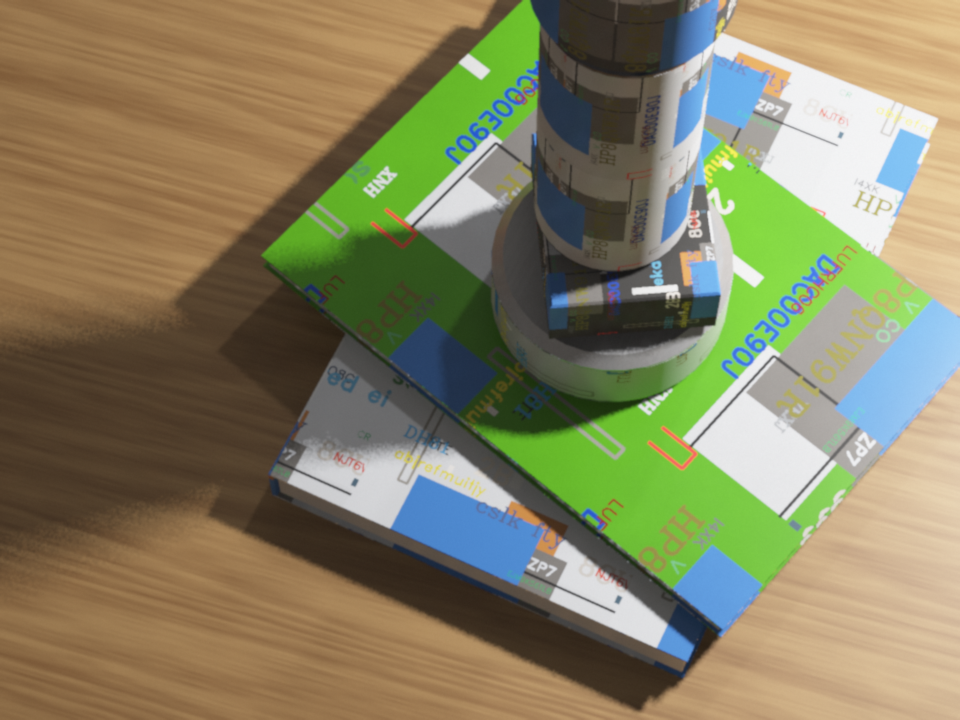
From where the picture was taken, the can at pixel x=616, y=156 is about 78.0 centimeters away.
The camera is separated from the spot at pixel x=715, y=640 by 89.6 centimeters.
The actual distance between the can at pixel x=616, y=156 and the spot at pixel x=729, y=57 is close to 20.7 centimeters.
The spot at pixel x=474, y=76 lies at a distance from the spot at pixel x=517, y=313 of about 12.1 centimeters.
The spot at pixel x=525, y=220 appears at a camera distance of 89.3 centimeters.
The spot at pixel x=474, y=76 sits 95.9 centimeters from the camera.
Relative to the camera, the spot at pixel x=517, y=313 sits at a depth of 88.0 centimeters.
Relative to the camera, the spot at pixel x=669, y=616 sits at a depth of 87.8 centimeters.
